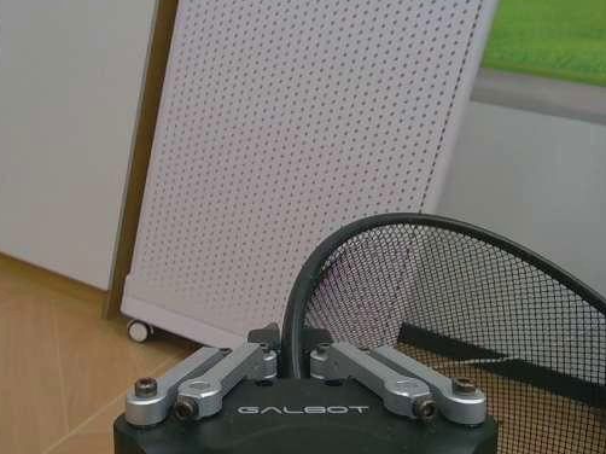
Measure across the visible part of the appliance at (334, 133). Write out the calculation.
Physical size ≈ 54.4 cm
Endpoints: (162, 100), (449, 155)
Size in pixels = √((449 − 162)² + (155 − 100)²) = 292 px
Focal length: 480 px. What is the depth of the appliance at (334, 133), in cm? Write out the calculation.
Depth = focal length × physical size ÷ size in pixels = 480 × 54.4 ÷ 292 = 89.4 cm
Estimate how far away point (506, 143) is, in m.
1.229
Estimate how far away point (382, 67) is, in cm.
79.9
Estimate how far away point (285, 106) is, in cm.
85.9
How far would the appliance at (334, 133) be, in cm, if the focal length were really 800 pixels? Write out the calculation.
Depth = focal length × physical size ÷ size in pixels = 800 × 54.4 ÷ 292 = 149.0 cm
